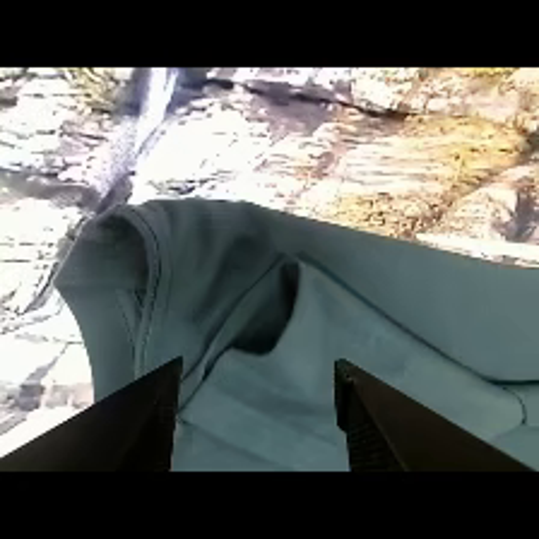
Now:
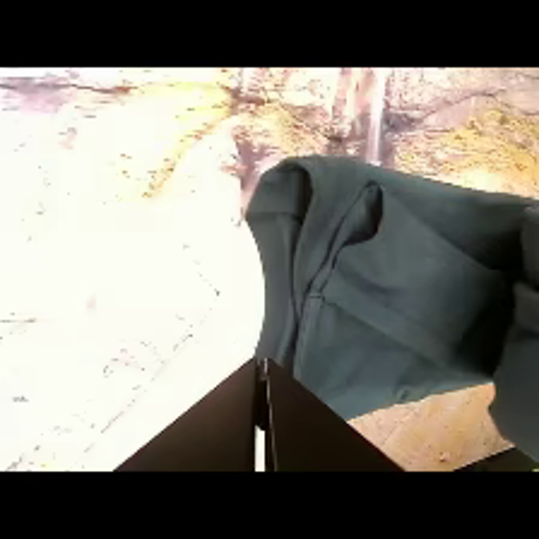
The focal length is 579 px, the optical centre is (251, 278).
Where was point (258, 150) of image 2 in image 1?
[538, 208]
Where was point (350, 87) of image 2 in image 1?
out of view
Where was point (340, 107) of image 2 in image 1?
out of view
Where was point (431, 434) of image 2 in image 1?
out of view
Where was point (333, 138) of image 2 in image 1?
out of view
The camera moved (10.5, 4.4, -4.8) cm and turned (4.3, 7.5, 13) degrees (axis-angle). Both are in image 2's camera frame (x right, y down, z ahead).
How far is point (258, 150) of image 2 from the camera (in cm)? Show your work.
Match in image 1: (538, 208)
Lens distortion: small
Without the rotation = (538, 208) rotated by (-4.3, -7.5, -13) degrees = (431, 203)
Shift in x = 431 - 258 = 173 px
Pixels from centre = 431 - 251 = 180 px
Depth = (focal length * move right - pixels from centre * move ahead) / shift = (579 * 10.5 - 180 * (-4.8)) / 173 = (6079.5 - (-864)) / 173 = 6943.5 / 173 = 40.1 cm
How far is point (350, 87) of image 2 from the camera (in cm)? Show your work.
Match in image 1: out of view, so can't triangulate
Depth ≈ 42.9 cm
